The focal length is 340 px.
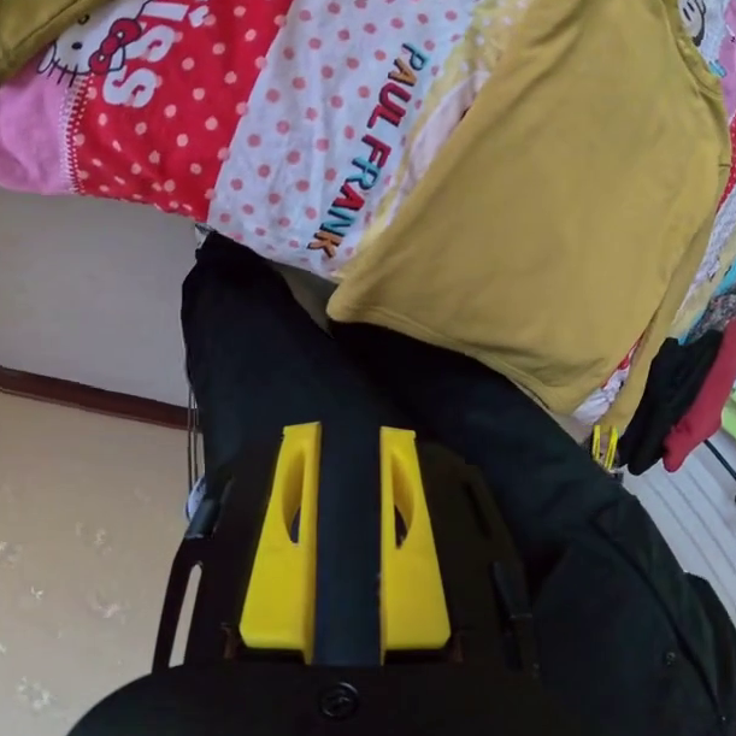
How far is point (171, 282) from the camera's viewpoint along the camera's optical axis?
669 mm

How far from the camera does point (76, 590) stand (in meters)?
0.35

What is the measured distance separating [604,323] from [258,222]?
1.179 ft

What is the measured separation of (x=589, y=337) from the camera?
0.34 m

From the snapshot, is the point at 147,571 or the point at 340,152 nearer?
the point at 340,152

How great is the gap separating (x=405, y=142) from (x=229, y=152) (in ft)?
0.35

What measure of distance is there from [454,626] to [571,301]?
0.34 m

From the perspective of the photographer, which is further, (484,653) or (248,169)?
(248,169)

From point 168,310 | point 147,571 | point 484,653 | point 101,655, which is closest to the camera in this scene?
point 484,653

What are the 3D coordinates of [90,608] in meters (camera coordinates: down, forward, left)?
(0.373, 0.348, 0.467)

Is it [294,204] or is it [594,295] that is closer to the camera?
[294,204]

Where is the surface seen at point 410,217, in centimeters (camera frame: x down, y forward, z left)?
(-9.9, 21.5, -2.8)

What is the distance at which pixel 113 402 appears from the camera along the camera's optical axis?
2.402 feet

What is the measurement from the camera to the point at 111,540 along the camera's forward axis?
47.3 cm

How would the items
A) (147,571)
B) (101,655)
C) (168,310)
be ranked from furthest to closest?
(168,310) → (147,571) → (101,655)

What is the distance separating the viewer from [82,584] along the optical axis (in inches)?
14.60

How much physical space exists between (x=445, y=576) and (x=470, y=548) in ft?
0.04

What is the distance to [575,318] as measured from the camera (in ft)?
1.05

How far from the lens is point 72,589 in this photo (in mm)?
353

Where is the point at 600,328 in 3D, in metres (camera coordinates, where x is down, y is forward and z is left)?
(-0.055, 0.338, -0.261)

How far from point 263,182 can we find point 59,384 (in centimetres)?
87.4

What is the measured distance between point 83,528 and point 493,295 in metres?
0.75

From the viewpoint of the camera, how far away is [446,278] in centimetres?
26.0
